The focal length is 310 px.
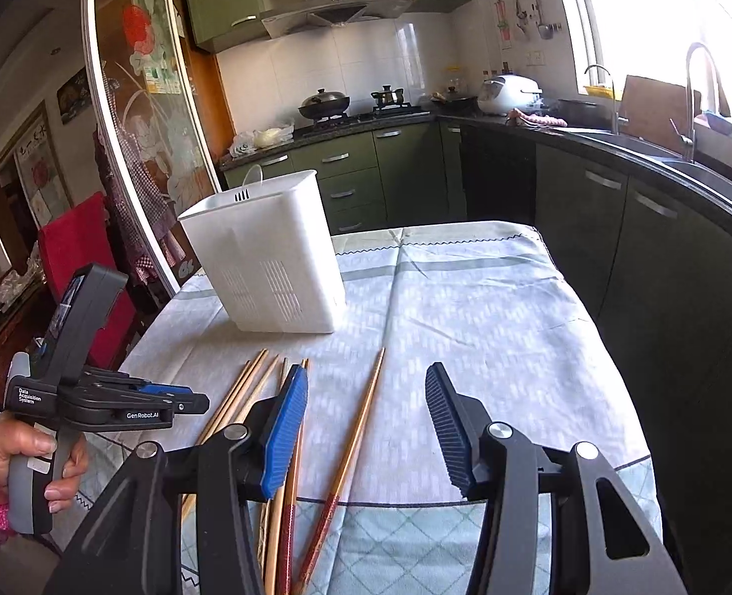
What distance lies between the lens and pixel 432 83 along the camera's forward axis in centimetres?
184.3

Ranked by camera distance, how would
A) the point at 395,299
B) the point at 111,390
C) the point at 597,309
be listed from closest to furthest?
the point at 111,390
the point at 395,299
the point at 597,309

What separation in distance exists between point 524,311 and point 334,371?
7.97 inches

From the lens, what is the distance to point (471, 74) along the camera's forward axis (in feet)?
5.385

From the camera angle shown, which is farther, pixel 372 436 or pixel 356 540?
pixel 372 436

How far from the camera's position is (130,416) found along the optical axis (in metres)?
0.142

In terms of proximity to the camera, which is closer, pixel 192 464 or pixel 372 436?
pixel 192 464

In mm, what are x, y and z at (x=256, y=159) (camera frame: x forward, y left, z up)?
(1526, 611, 775)

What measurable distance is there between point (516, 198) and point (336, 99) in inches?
47.73

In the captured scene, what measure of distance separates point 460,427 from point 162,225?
126.1 centimetres

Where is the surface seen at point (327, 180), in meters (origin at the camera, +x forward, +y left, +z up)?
(1.674, 0.220, 0.671)

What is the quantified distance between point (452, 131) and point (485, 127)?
0.384 m

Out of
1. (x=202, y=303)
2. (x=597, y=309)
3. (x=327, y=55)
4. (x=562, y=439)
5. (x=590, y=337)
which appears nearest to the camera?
(x=562, y=439)

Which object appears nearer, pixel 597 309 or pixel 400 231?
pixel 400 231

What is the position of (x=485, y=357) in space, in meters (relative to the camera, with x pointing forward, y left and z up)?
(0.257, -0.107, -0.053)

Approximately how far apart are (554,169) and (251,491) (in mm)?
1045

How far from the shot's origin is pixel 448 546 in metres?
0.139

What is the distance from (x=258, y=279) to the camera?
291mm

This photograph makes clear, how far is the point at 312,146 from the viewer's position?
1.540m

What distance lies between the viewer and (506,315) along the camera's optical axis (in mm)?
292

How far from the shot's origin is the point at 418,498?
17.1 centimetres

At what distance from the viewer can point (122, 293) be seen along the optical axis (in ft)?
3.403

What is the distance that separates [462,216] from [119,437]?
1.811 meters
